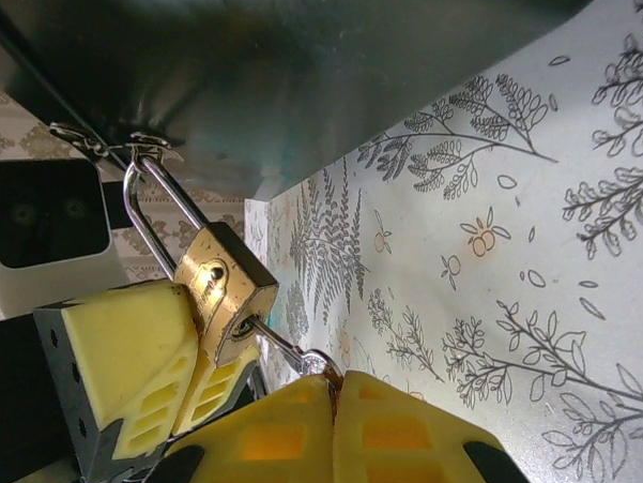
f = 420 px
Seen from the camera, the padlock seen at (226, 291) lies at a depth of 0.10 metres.
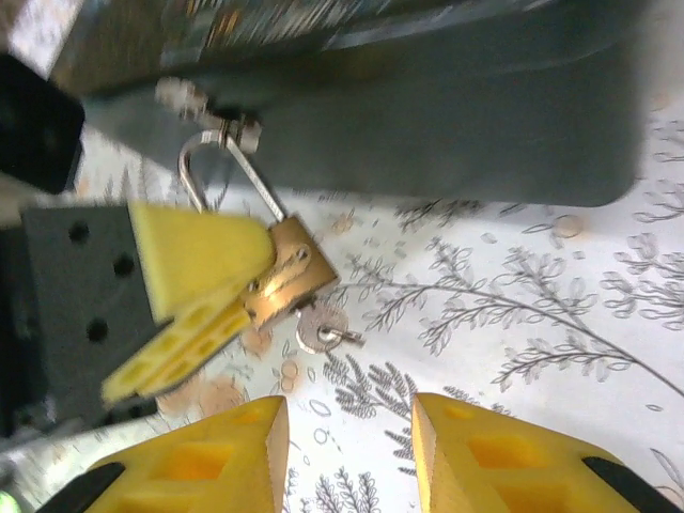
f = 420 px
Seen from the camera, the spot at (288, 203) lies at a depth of 0.22 metres.
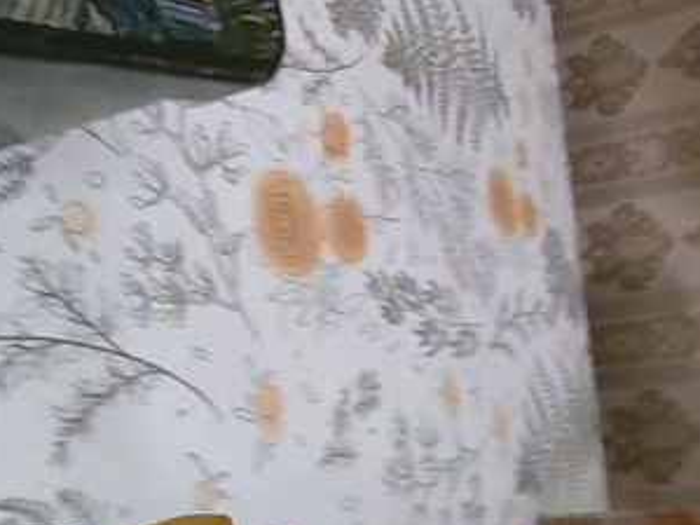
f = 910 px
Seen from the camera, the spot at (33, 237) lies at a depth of 0.24 metres.
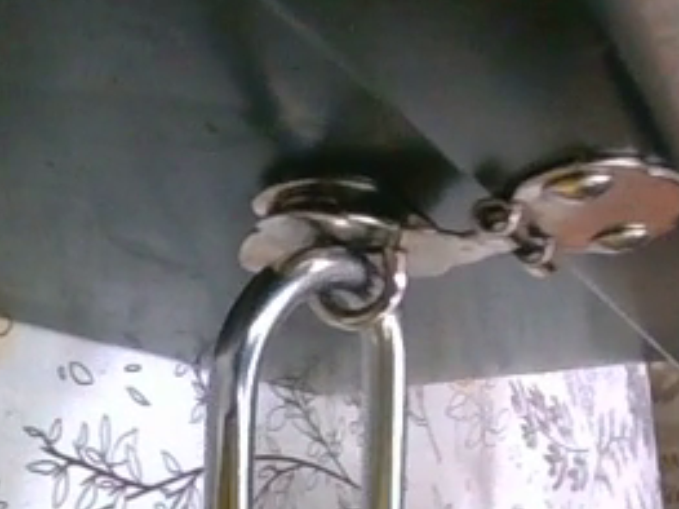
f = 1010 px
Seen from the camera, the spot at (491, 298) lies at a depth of 0.15 metres.
